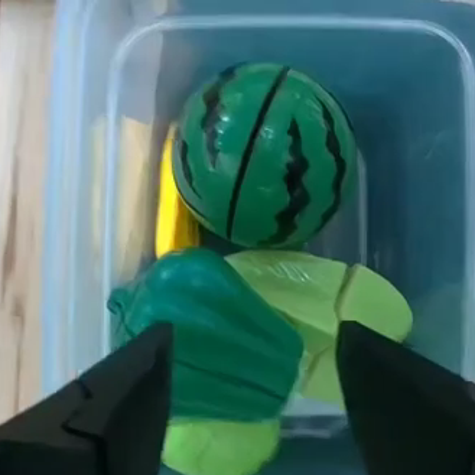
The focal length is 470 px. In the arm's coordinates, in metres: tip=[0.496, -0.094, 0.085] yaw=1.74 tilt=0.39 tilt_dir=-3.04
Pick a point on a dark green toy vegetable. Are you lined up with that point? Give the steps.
Dark green toy vegetable: at (211, 340)
Spot straight below the gripper: (258, 338)
Error right in the image ≈ -0.013 m
Error up in the image ≈ 0.000 m
Image right, in the arm's axes = (cos(yaw), sin(yaw)) = (cos(1.74), sin(1.74)) = (-0.168, 0.986)
Image up, in the arm's axes = (-sin(yaw), cos(yaw)) = (-0.986, -0.168)
Move = error right × image right + error up × image up = -0.013 × (-0.168, 0.986) + 0.000 × (-0.986, -0.168) = (0.002, -0.013) m
New position = tip + move = (0.496, -0.094) + (0.002, -0.013) = (0.498, -0.107) m
Distance to move = √(0.002² + (-0.013)²) = 0.013 m
Lined up (within 0.02 m)? 0.013 < 0.02, so yes
